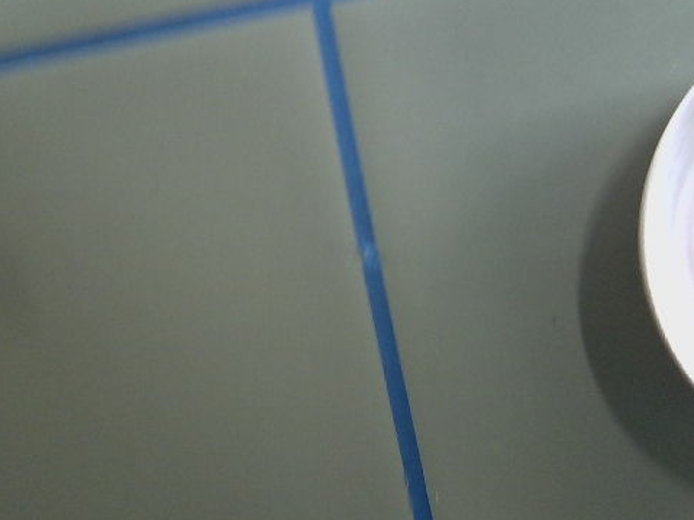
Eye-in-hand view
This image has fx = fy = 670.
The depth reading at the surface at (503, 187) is 35.3 cm.
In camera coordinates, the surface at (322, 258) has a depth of 35.0 cm.
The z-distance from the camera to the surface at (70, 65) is 33.9 cm.
